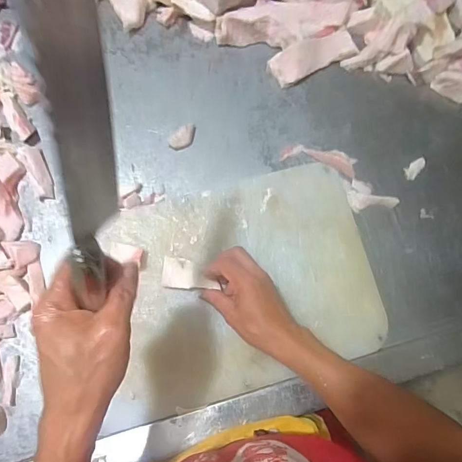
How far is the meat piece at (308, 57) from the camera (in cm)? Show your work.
Opposite edges: (271, 73), (350, 35)
Real size ≈ 14.0 cm
Size in pixels = √((350 - 271)² + (73 - 35)²) = 88 px
Focal length ≈ 380 px
Distance = focal length × real size / size in pixels = 380 × 14.0 / 88 = 60.5 cm
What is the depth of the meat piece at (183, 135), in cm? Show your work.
Opposite edges: (170, 148), (195, 125)
Real size ≈ 5.1 cm
Size in pixels = √((195 - 170)² + (148 - 125)²) = 34 px
Distance = focal length × real size / size in pixels = 380 × 5.1 / 34 = 57.0 cm
